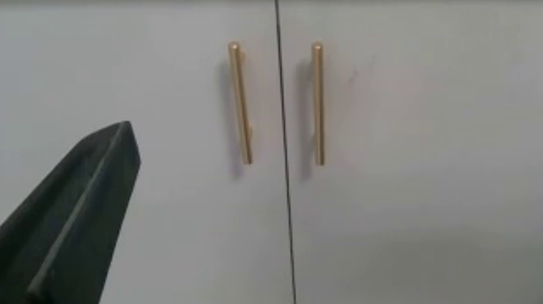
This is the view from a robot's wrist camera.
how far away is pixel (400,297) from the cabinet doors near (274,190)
27.8 centimetres

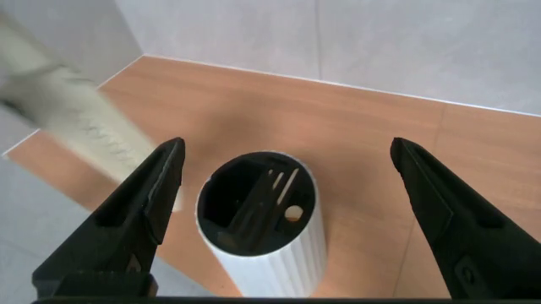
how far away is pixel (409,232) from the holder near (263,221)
29.7 centimetres

